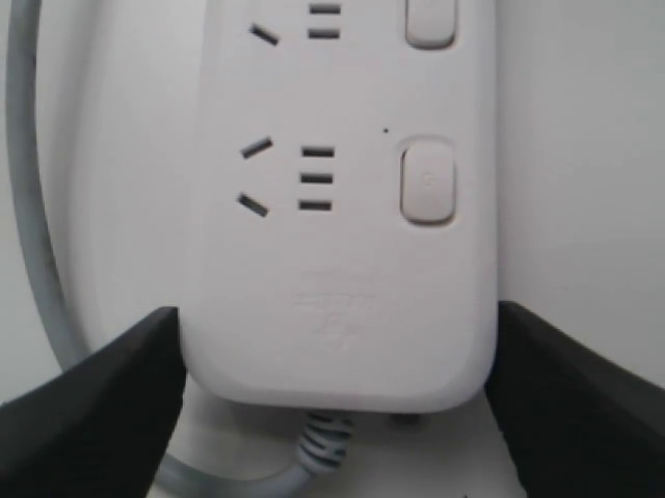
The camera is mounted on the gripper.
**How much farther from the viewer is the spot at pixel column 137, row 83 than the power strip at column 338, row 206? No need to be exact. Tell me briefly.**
Looks like 37 mm.

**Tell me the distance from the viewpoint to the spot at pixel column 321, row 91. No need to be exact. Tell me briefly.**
Maybe 117 mm.

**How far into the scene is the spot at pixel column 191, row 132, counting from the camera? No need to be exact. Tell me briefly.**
Maybe 147 mm.

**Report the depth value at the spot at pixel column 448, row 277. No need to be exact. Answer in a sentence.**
That's 109 mm.

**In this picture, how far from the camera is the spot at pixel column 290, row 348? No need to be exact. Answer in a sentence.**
The camera is 107 mm from the spot at pixel column 290, row 348.

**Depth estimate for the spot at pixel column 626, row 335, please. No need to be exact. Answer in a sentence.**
That's 134 mm.

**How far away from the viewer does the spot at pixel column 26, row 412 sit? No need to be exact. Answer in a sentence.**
The spot at pixel column 26, row 412 sits about 73 mm away.

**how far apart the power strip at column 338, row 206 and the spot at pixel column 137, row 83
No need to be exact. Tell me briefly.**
~78 mm

